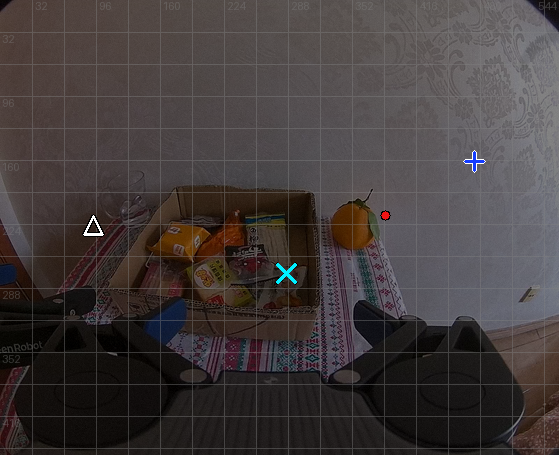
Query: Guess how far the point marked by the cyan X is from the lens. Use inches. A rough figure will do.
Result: approx. 13 inches
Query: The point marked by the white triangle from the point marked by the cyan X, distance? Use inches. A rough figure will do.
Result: approx. 22 inches
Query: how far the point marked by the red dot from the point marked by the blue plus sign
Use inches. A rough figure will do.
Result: approx. 10 inches
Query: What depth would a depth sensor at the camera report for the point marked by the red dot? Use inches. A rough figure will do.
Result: approx. 20 inches
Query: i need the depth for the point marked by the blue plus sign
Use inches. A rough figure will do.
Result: approx. 16 inches
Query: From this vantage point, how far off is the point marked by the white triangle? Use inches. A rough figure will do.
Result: approx. 23 inches
